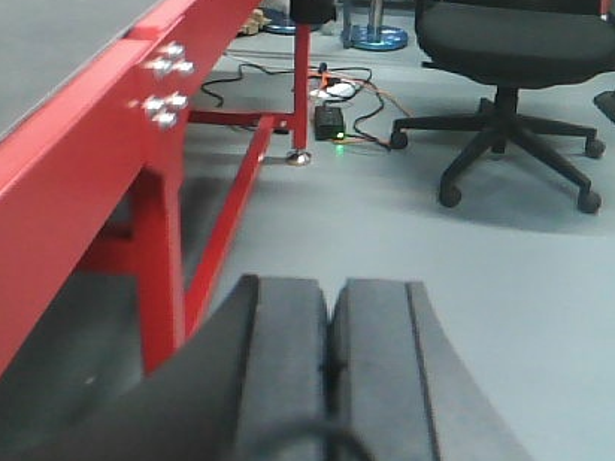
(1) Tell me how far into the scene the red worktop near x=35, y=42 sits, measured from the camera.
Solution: roughly 2.0 feet
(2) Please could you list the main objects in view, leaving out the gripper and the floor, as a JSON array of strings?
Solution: ["red metal frame", "office chair", "cables", "black box with a green light", "blue round bases", "metal bolts"]
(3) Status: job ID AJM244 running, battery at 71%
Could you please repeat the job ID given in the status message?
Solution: AJM244
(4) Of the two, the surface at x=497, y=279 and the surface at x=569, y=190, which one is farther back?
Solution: the surface at x=569, y=190
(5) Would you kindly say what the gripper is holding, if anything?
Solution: Nothing, it appears empty.
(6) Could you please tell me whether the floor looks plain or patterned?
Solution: The floor looks plain, with no obvious pattern.
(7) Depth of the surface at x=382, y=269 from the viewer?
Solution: roughly 6.0 feet
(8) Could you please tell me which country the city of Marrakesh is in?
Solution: Marrakesh is in Morocco.
